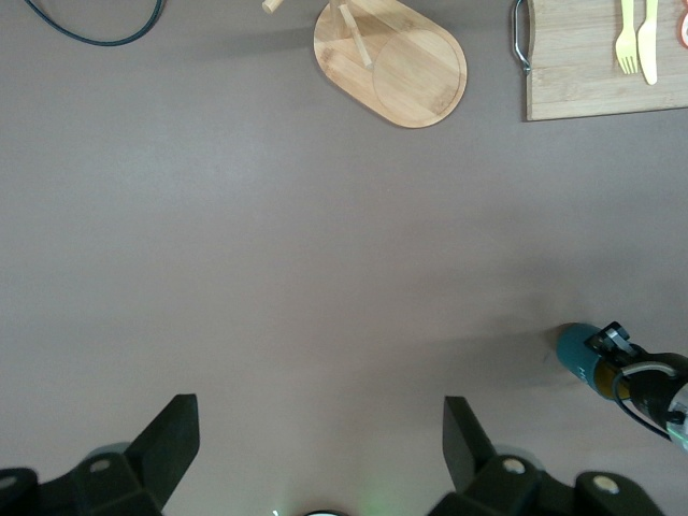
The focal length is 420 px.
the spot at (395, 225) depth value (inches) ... 24.1
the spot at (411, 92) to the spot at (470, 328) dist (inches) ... 14.0
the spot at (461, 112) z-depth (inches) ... 22.9
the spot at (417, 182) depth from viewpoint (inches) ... 23.6
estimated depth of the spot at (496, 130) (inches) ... 23.1
